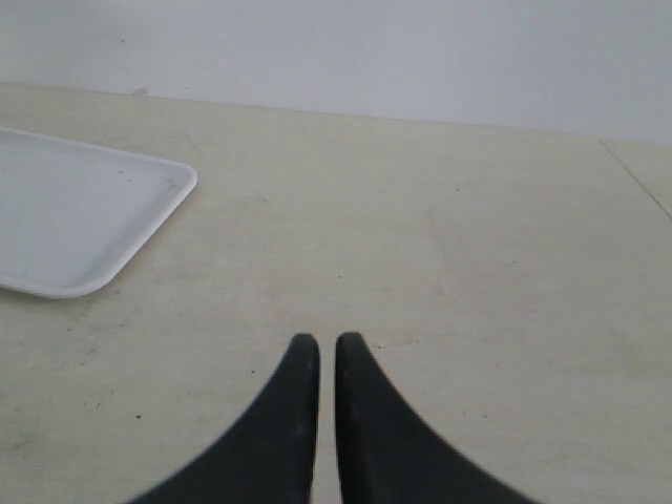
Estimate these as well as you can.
Find which of the spot at pixel (176, 358) and the spot at pixel (127, 126) lies farther from the camera.
the spot at pixel (127, 126)
Looking at this photo, what's the depth of the spot at pixel (156, 186) (mm)?
481 millimetres
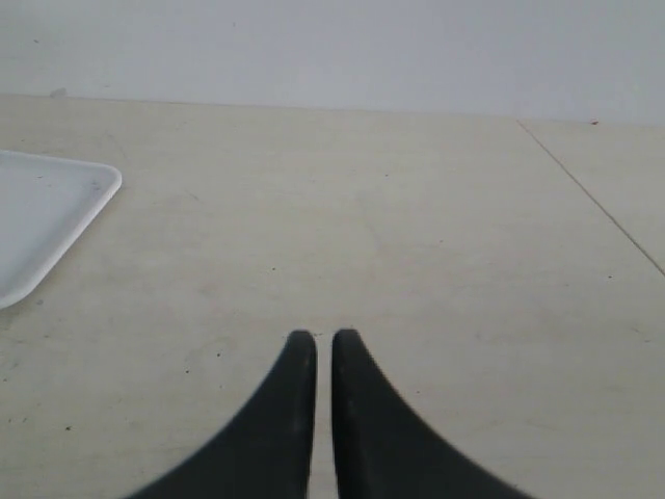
Find which of the spot at pixel (430, 386) and the spot at pixel (587, 180) lies farther from the camera.
the spot at pixel (587, 180)
Looking at this photo, what's the depth of the spot at pixel (555, 35) (mm)?
620 millimetres
